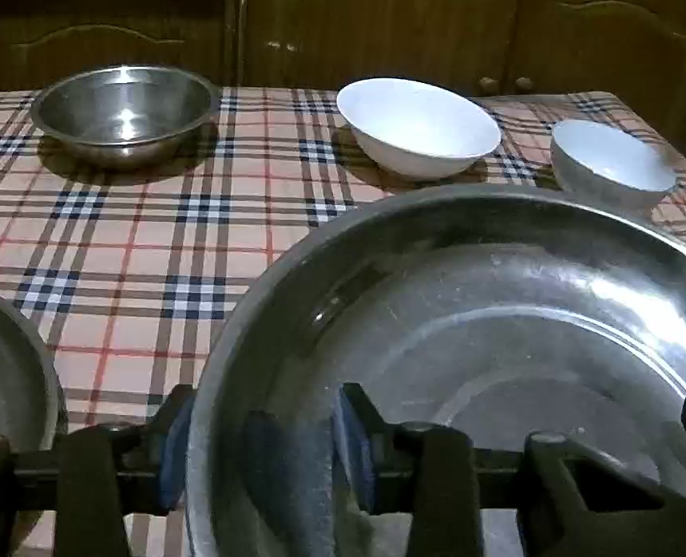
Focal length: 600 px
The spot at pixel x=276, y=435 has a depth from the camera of 16.9 centimeters.
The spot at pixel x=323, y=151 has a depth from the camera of 56.1 centimeters.
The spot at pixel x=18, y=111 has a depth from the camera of 56.1 centimeters.
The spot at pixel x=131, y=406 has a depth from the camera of 31.4 centimeters.
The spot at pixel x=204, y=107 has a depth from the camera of 52.3 centimeters.
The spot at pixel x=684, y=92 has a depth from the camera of 86.2 centimeters.
